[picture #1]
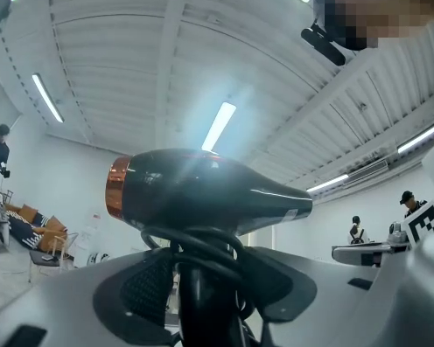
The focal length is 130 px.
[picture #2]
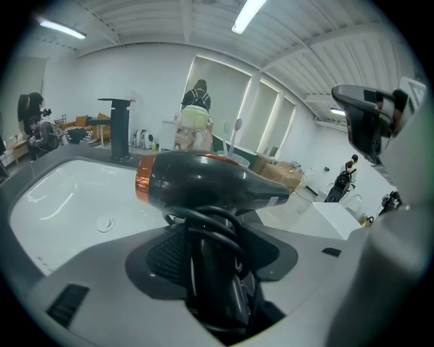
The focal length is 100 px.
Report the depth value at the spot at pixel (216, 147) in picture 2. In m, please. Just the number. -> 2.29
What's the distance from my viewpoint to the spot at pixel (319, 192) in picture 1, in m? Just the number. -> 4.09
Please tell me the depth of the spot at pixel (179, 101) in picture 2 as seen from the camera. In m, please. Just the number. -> 2.15
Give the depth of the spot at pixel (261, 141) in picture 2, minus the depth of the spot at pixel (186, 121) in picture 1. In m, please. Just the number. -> 0.90
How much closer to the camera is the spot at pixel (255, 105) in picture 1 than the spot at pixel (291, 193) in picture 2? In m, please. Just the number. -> 0.47
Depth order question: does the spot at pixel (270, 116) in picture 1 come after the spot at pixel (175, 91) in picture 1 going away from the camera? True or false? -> True
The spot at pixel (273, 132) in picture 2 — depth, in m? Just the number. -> 3.00
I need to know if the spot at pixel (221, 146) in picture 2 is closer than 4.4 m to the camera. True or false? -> True
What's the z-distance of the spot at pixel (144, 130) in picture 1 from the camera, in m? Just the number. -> 2.41
